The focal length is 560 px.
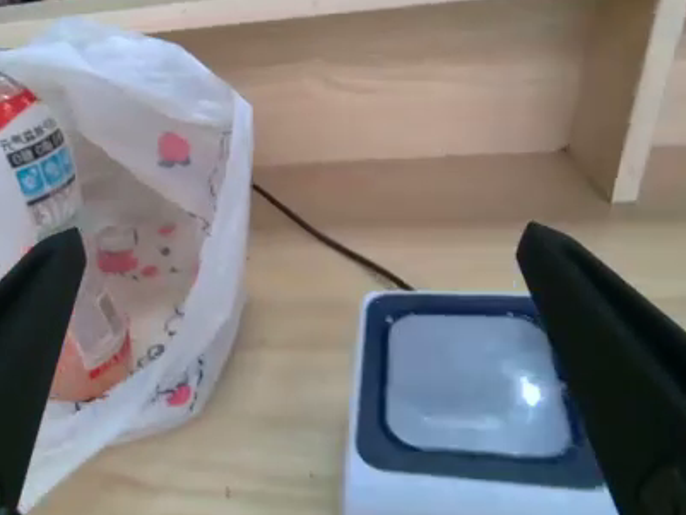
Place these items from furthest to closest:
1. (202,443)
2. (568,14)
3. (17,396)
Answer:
(568,14), (202,443), (17,396)

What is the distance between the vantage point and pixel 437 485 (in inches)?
7.82

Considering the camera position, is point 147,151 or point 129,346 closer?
point 129,346

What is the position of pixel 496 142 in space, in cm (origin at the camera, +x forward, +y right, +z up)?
(54.6, 14.0, 10.6)

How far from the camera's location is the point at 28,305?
0.09 metres

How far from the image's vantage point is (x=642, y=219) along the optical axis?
17.52 inches

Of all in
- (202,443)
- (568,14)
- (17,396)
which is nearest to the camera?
(17,396)

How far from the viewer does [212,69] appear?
507mm

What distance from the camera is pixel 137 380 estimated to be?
0.889 feet

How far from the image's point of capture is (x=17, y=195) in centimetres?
22.6

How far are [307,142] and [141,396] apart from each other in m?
0.34

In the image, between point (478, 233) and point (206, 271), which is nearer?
point (206, 271)

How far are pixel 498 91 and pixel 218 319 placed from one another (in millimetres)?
351

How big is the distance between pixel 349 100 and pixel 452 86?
91 millimetres

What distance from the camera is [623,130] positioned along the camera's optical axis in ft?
1.46

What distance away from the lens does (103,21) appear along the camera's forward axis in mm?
387

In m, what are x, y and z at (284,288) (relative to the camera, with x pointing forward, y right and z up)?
(0.391, -0.041, -0.022)

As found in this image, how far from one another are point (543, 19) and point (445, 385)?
1.199 ft

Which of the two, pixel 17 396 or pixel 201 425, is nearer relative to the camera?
pixel 17 396

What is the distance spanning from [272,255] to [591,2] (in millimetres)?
317

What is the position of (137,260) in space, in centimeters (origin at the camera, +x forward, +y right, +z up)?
(42.4, -16.2, -0.3)

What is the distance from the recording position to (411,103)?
525 mm

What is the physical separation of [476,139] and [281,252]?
0.23 meters
